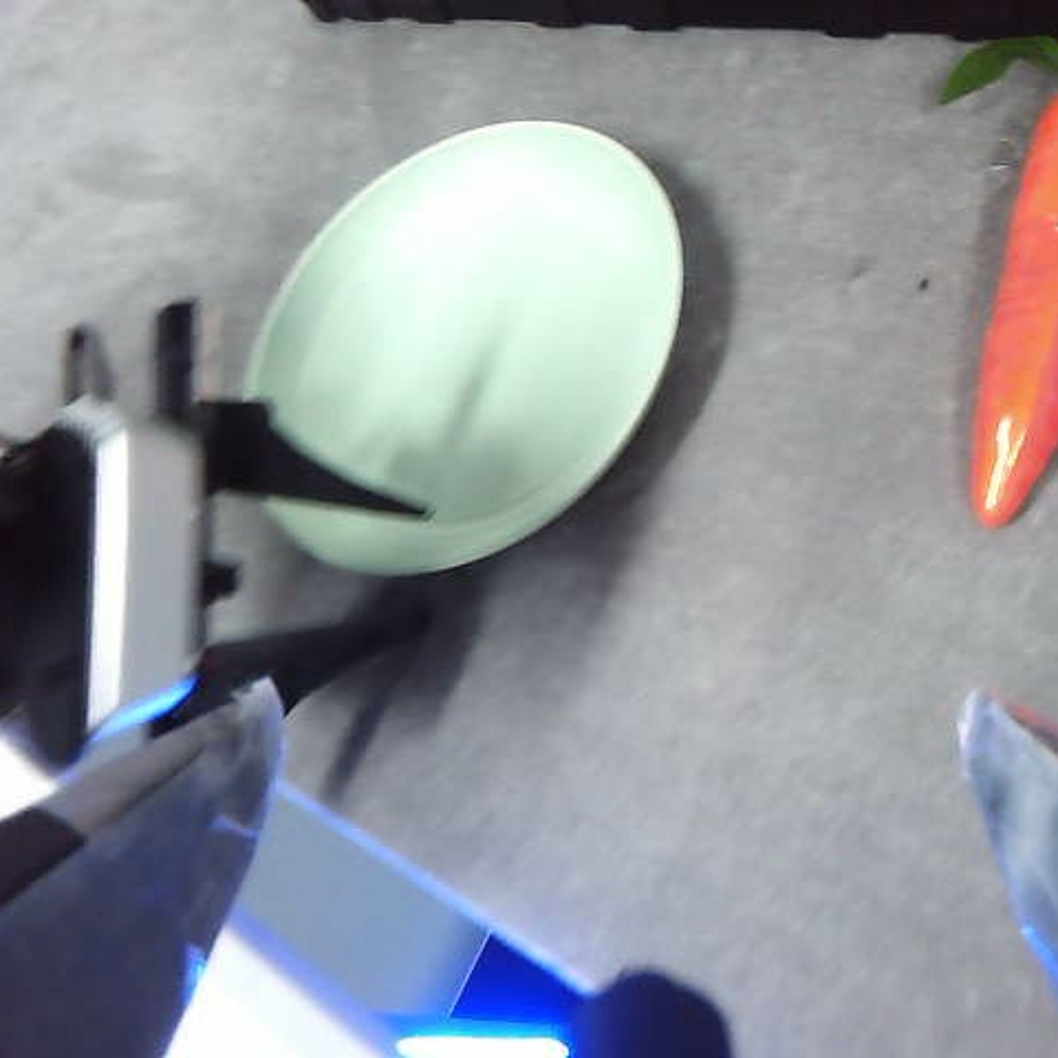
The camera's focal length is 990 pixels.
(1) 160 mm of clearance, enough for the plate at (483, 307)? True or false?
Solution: false
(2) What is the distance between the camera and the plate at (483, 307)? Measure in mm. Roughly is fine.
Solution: approx. 426 mm
